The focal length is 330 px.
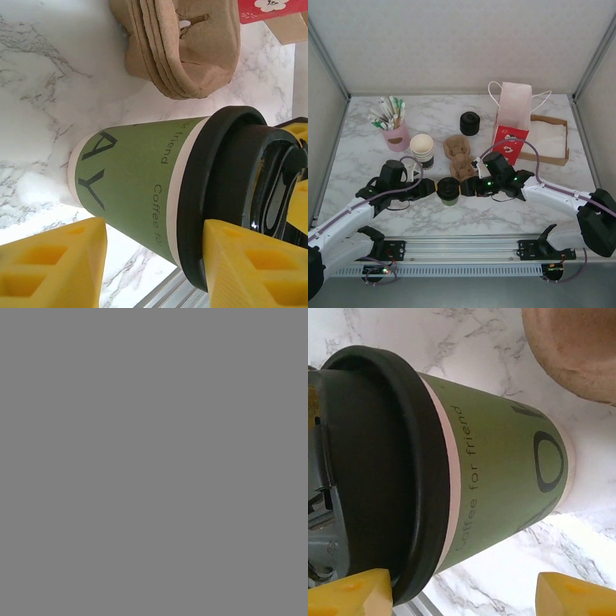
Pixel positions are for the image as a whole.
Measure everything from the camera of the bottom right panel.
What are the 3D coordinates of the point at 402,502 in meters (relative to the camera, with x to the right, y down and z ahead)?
(-0.016, 0.011, 0.090)

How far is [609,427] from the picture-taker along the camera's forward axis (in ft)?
0.514

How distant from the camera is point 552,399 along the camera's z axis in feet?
0.583

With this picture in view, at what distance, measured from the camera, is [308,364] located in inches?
16.51

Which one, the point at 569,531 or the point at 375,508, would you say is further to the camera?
the point at 569,531

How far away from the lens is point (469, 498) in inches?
3.94

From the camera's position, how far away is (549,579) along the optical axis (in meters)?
0.083

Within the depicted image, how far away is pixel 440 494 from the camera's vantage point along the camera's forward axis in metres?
0.091

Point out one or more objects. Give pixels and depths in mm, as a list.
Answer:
- cup (506, 473): 114 mm

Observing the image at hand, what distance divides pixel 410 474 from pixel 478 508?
2.6 cm

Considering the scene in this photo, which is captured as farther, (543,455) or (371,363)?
(543,455)

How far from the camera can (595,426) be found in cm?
16.2

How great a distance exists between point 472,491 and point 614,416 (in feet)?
0.303

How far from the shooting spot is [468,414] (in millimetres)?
108

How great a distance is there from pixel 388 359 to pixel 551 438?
8.3cm

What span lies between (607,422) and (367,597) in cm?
13.3

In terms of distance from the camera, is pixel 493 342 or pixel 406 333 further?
pixel 406 333

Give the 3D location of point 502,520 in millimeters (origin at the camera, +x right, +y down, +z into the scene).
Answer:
(15, 21, 118)
